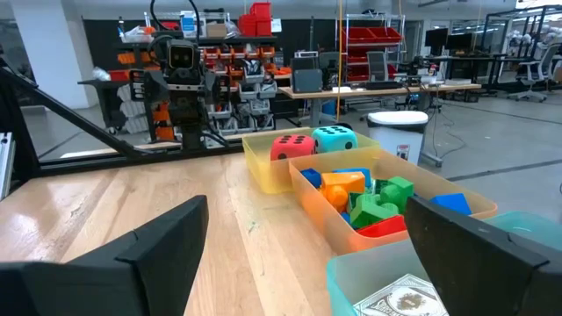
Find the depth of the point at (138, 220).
452 millimeters
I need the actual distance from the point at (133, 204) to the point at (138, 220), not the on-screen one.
63 millimeters
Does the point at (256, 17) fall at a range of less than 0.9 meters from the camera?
No
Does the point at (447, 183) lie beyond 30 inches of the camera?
No
